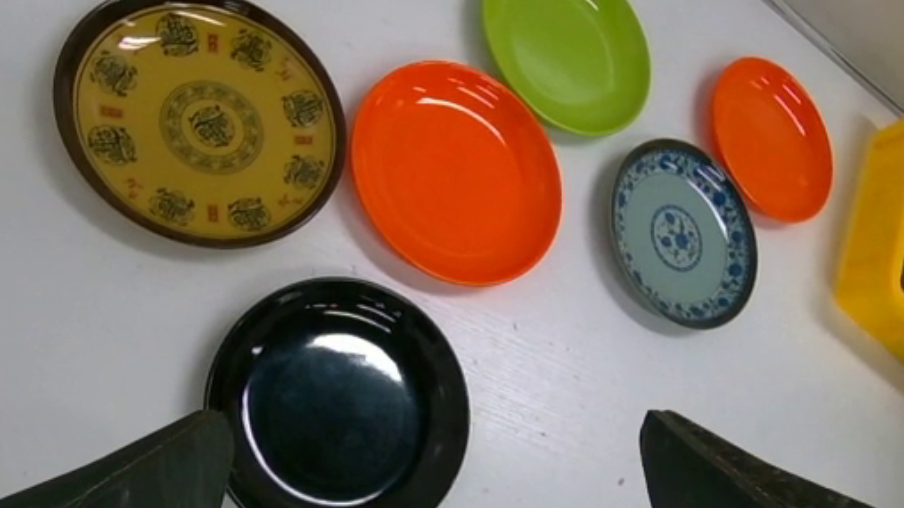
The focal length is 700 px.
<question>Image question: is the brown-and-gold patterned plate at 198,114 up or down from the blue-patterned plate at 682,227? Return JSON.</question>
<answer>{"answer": "up"}</answer>
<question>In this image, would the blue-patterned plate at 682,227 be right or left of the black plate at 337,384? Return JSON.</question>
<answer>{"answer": "right"}</answer>
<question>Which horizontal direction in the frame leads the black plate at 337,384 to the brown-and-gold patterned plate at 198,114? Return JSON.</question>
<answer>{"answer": "left"}</answer>
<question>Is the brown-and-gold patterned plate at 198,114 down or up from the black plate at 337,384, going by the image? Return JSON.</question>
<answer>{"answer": "up"}</answer>
